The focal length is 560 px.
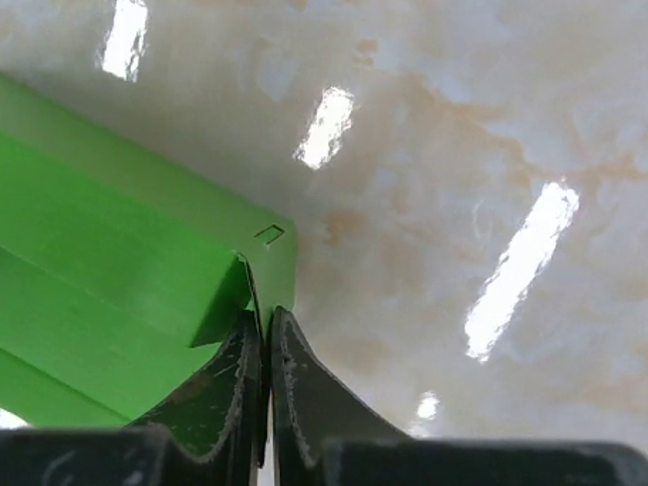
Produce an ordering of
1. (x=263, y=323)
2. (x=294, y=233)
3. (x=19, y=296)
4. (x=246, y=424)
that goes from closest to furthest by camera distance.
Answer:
(x=246, y=424) < (x=263, y=323) < (x=294, y=233) < (x=19, y=296)

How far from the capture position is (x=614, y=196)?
181 mm

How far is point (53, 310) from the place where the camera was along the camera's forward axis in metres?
0.21

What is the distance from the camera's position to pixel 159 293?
0.429 feet

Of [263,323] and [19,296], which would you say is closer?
[263,323]

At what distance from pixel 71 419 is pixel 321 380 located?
0.17 metres

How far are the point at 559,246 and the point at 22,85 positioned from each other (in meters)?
0.20

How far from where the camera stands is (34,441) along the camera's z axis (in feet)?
0.10

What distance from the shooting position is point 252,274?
5.15 inches

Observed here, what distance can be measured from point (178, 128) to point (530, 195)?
0.12 meters

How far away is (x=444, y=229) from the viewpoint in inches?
7.48

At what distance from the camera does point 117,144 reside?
0.18 metres

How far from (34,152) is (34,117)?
0.129 ft

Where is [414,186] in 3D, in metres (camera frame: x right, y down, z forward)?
(0.030, -0.019, 0.188)

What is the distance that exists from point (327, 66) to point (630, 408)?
0.15m

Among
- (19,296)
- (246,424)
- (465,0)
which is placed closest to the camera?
(246,424)

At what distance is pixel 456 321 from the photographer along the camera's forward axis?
0.647ft

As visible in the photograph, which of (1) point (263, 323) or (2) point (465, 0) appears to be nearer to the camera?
(1) point (263, 323)

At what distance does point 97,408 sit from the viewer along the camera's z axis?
221 millimetres

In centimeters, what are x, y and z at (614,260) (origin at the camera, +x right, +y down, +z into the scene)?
(9.4, 0.6, 18.6)

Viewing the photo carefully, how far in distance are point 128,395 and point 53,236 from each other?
10.6 cm

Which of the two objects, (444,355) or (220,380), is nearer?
(220,380)

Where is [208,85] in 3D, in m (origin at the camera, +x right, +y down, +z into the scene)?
(-0.040, -0.054, 0.188)
